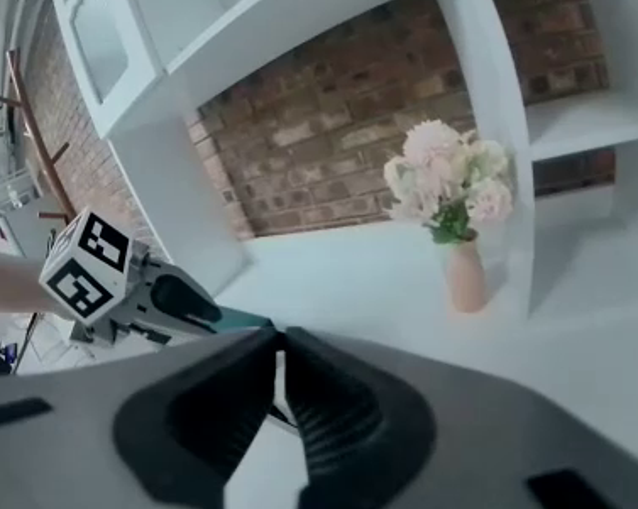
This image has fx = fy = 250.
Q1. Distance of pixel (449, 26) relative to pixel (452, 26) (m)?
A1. Just about 0.029m.

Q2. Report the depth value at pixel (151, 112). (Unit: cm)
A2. Depth: 42.9cm.

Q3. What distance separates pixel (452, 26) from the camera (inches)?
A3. Its depth is about 10.8in.

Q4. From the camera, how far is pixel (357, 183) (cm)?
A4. I'd estimate 62.9cm.

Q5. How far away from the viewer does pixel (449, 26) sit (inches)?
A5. 11.5in or so.

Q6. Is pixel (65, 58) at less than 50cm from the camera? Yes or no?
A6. no

